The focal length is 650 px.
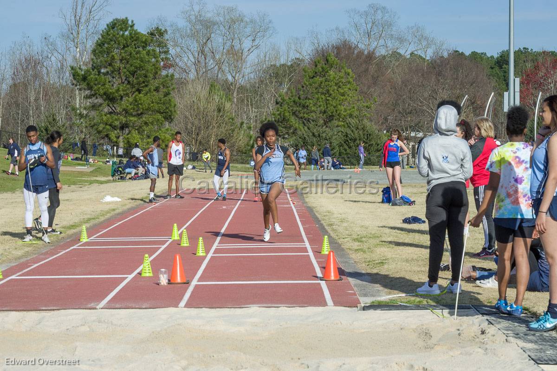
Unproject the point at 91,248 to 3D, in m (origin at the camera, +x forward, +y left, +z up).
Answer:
(11.87, 3.41, -1.14)

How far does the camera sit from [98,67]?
5284cm

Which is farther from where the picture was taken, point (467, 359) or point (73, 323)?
point (73, 323)

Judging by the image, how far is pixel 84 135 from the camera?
62469 millimetres

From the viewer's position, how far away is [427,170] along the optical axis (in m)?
7.48

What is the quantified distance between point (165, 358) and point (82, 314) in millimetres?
1867

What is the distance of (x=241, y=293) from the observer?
7.70 m

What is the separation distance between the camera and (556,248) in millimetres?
5770

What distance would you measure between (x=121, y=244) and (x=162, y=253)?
1486 millimetres

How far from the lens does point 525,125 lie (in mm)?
6785

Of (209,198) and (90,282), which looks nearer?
(90,282)

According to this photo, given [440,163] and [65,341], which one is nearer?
[65,341]

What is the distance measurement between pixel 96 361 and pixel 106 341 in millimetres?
555

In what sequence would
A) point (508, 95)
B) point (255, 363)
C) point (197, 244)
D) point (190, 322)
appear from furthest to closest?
point (508, 95) → point (197, 244) → point (190, 322) → point (255, 363)

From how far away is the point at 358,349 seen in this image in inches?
214

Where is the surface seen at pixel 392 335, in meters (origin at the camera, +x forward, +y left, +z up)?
(5.86, -1.03, -1.35)

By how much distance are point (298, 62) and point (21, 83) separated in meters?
33.7

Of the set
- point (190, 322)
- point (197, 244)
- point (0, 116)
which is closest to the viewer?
point (190, 322)

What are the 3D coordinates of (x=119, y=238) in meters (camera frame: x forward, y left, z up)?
(13.18, 3.21, -1.08)

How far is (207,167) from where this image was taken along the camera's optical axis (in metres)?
48.4

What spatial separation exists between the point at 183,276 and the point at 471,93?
219 ft

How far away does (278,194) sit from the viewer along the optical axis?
11898 millimetres

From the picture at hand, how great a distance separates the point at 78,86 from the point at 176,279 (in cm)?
5049
